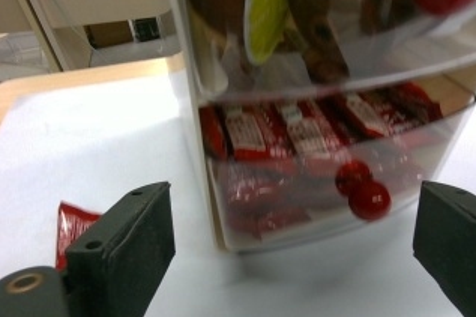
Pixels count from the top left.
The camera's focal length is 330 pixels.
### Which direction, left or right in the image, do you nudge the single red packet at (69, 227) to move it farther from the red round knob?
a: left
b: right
a: left

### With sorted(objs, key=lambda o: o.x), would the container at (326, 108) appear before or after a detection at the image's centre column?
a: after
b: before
a: after

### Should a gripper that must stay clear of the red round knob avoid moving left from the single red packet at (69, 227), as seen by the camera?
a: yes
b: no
b: no

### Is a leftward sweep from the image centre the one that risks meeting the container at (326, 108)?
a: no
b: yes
a: no

